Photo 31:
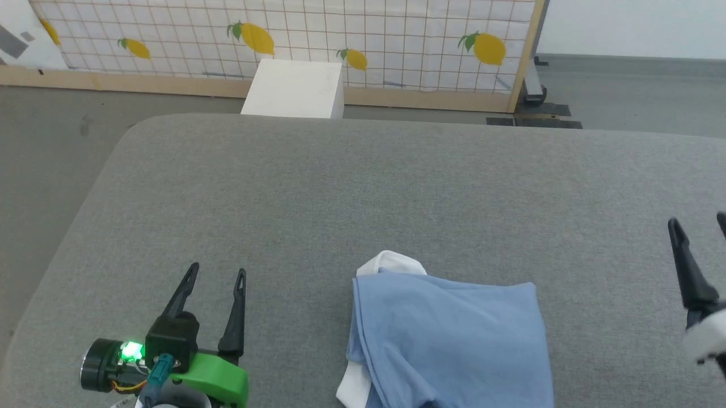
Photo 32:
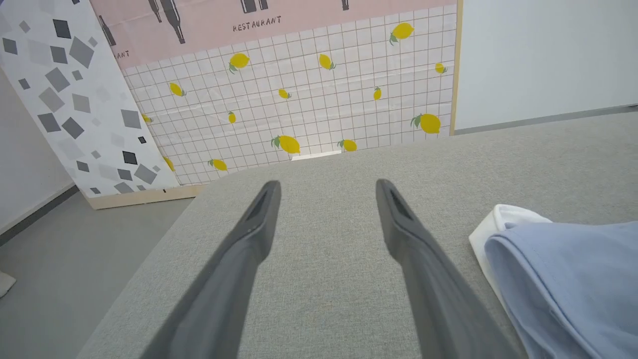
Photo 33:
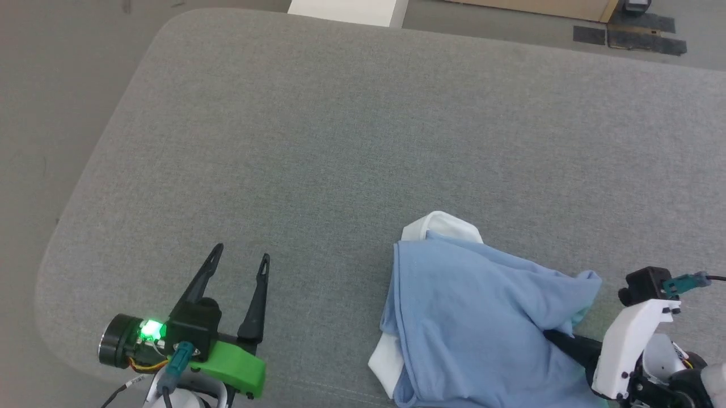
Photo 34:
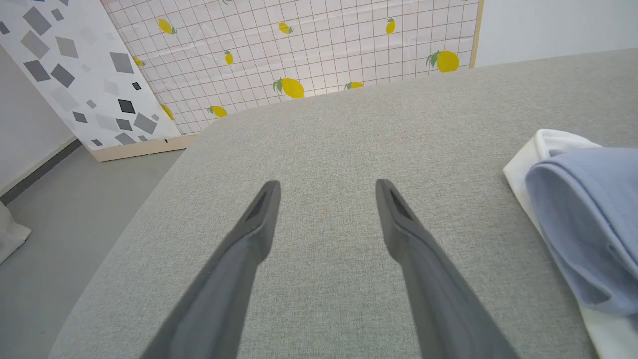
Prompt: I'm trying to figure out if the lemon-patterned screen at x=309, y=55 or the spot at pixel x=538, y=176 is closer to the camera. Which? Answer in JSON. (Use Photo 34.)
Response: {"result": "spot at pixel x=538, y=176"}

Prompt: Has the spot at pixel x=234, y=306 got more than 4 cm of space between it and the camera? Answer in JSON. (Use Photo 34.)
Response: {"result": true}

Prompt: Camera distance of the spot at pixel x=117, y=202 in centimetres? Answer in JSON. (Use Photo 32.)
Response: {"result_cm": 126.5}

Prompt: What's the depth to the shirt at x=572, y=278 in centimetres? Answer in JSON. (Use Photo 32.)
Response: {"result_cm": 16.7}

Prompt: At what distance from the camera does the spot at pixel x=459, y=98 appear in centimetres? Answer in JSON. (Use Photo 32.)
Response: {"result_cm": 110.3}

